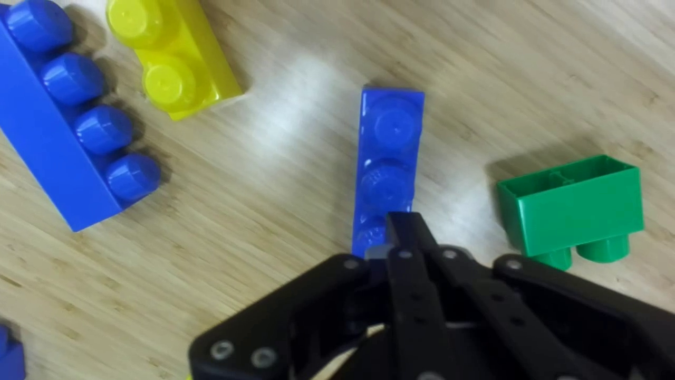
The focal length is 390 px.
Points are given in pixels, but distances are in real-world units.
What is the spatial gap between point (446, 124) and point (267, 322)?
17.8cm

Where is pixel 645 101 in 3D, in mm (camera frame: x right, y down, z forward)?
(176, -52, 222)

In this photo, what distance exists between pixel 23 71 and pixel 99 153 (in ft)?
0.182

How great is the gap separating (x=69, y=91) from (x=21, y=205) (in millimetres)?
109

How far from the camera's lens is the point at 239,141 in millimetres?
246

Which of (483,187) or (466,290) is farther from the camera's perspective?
(483,187)

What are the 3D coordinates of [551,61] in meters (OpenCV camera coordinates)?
(0.121, -0.074, 0.218)

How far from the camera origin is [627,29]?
21.1cm

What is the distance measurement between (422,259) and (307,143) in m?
0.138

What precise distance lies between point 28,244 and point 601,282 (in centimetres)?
40.1

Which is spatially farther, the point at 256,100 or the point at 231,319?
the point at 256,100

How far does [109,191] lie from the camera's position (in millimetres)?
230

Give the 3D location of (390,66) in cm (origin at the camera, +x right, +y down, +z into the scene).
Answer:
(3.1, -7.3, 22.5)

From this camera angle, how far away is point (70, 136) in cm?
22.1

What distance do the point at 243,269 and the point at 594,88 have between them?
0.813 ft

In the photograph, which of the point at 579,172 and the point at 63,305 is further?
the point at 63,305

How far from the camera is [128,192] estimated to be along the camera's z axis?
0.765 ft

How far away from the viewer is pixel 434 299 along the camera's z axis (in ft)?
0.316

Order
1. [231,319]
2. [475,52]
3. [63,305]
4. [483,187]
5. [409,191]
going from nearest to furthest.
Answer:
[231,319]
[409,191]
[475,52]
[483,187]
[63,305]

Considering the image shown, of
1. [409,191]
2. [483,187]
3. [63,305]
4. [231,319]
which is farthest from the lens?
[63,305]

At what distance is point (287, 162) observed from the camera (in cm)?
24.8

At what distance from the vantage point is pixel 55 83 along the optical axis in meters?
0.214

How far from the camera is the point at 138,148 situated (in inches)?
9.90
